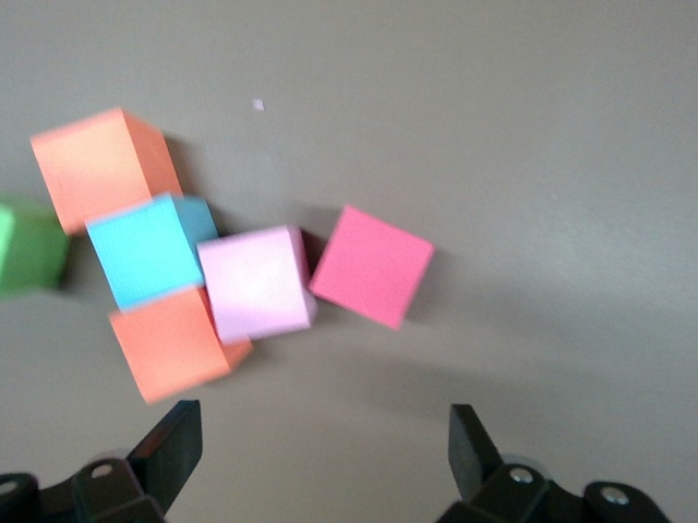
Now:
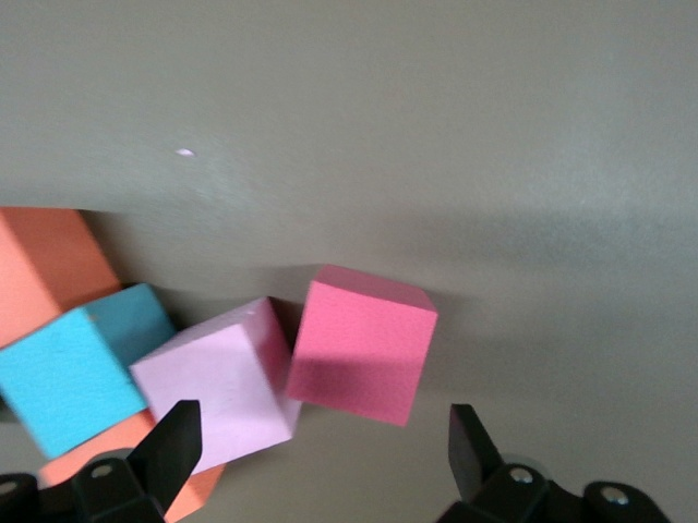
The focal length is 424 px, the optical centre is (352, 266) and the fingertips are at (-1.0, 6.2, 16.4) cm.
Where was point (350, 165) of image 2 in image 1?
[382, 138]
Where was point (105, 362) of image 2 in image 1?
[178, 242]
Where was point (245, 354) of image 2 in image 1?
[286, 254]
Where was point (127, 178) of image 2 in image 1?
[208, 115]
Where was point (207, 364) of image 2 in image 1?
[256, 258]
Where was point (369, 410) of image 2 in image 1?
[370, 310]
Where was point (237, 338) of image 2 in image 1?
[282, 240]
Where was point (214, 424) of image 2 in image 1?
[251, 304]
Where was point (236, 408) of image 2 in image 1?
[271, 295]
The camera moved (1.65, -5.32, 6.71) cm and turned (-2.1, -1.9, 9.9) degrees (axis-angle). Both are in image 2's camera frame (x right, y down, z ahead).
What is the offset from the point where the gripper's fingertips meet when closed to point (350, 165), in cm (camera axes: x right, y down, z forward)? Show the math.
Match in image 1: (382, 138)
Lens distortion: small
With the camera's turn undone = (382, 138) rotated by (2.1, 1.9, -9.9) degrees = (372, 116)
Parallax in y = 116 - 165 = -49 px
Pixels from centre = 116 - 266 = -150 px
Depth = (focal length * move down - pixels from centre * move ahead) / parallax = (424 * (-5.32) - (-150) * 6.71) / (-49) = (-2255.68 - (-1006.5)) / (-49) = -1249.18 / (-49) = 25.5 cm
Right of the camera = (x - centre x) * depth / focal length = (350 - 352) * 25.5 / 424 = -0.1 cm
Down from the camera = (y - centre y) * depth / focal length = (165 - 266) * 25.5 / 424 = -6.1 cm
From the fingertips = (right, down, depth) - fingertips = (-0.1, -6.1, 25.5) - (-1.0, 6.2, 16.4) = (0.9, -12.3, 9.1) cm
Between the fingers? no
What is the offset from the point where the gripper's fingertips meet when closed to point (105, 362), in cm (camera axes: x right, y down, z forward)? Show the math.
Match in image 1: (178, 242)
Lens distortion: small
With the camera's turn undone = (178, 242) rotated by (2.1, 1.9, -9.9) degrees = (191, 256)
Parallax in y = 256 - 362 = -106 px
Pixels from centre = 256 - 266 = -10 px
Depth = (focal length * move down - pixels from centre * move ahead) / parallax = (424 * (-5.32) - (-10) * 6.71) / (-106) = (-2255.68 - (-67.1)) / (-106) = -2188.58 / (-106) = 20.6 cm
Right of the camera = (x - centre x) * depth / focal length = (105 - 352) * 20.6 / 424 = -12.0 cm
Down from the camera = (y - centre y) * depth / focal length = (362 - 266) * 20.6 / 424 = 4.7 cm
From the fingertips = (right, down, depth) - fingertips = (-12.0, 4.7, 20.6) - (-1.0, 6.2, 16.4) = (-11.0, -1.5, 4.2) cm
Between the fingers? no
